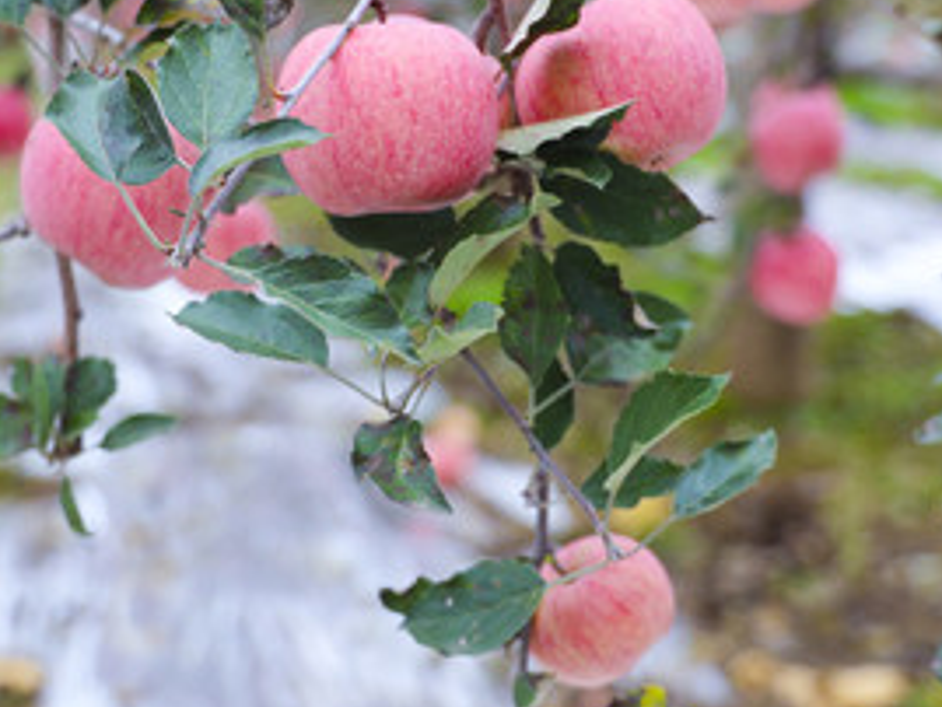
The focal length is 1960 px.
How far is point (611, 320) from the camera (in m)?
0.802
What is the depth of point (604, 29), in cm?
74.8
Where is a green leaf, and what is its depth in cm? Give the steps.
Location: (330, 295)
Opposite edges: (243, 250), (414, 348)
Span in the image = √((414 - 243)² + (348 - 250)²) = 197 px
Actual span ≈ 6.8 cm
Depth = focal length · actual span / span in the image = 1960 · 6.8 / 197 = 67.7 cm
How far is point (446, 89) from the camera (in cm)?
69.0
